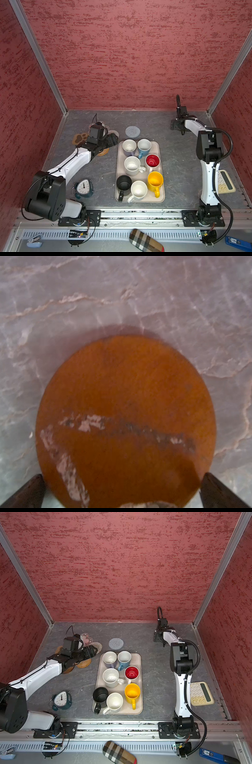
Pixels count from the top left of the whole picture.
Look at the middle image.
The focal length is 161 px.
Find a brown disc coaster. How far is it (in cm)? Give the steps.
Position in the image: (124, 414)
Endpoints: (36, 451), (214, 414)
Span in pixels = √((214 - 36)² + (451 - 414)²) = 182 px
Real span ≈ 10.9 cm
Depth = focal length · real span / span in pixels = 161 · 10.9 / 182 = 9.6 cm
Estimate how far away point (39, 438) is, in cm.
8.9
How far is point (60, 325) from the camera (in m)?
0.11
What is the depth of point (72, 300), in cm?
10.8
